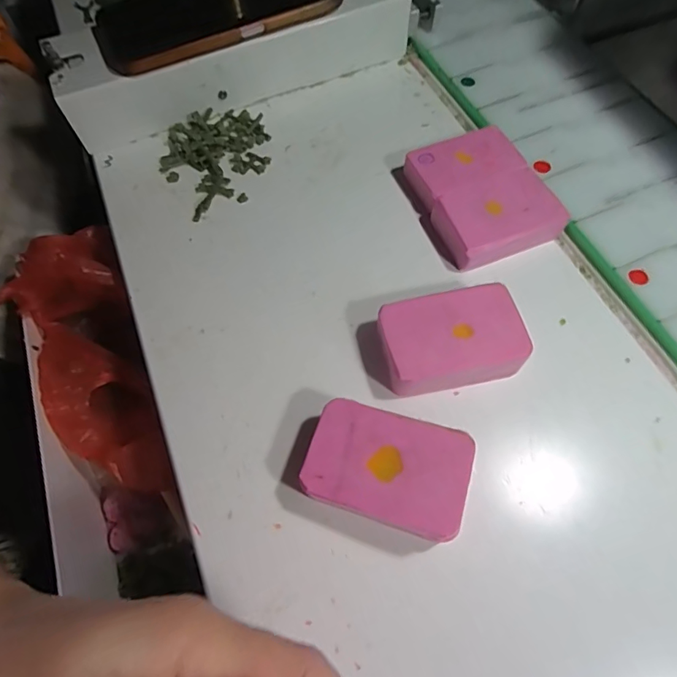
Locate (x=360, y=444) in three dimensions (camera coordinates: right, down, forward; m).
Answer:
(0.010, 0.048, 0.207)

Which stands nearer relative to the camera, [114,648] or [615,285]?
[114,648]

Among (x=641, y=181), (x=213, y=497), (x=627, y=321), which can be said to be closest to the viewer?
(x=213, y=497)

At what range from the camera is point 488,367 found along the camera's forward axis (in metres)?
0.229

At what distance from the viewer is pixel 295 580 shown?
0.205m

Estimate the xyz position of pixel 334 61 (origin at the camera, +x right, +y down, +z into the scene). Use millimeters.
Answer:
(-3, -211, 351)

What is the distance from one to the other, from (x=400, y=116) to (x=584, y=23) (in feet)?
0.608

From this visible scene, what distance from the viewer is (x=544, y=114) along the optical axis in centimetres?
32.2

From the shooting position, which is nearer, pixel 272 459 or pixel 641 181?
pixel 272 459

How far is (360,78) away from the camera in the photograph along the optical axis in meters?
0.365

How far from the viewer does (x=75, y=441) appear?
0.293 meters

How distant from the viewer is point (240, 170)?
31.8cm

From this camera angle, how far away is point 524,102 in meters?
0.329

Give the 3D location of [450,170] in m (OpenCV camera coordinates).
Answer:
(0.070, -0.105, 0.289)

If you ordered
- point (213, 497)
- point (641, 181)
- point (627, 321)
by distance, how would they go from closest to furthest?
1. point (213, 497)
2. point (627, 321)
3. point (641, 181)

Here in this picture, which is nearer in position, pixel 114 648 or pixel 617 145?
pixel 114 648

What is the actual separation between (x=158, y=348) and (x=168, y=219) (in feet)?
0.309

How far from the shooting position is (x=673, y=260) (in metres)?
0.266

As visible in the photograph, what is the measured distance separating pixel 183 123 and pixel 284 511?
28.2 centimetres

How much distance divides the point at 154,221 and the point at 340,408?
184 mm

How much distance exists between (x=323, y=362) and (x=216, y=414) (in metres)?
0.063

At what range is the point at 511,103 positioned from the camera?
33.0 centimetres

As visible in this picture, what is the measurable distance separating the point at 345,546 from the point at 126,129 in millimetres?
308
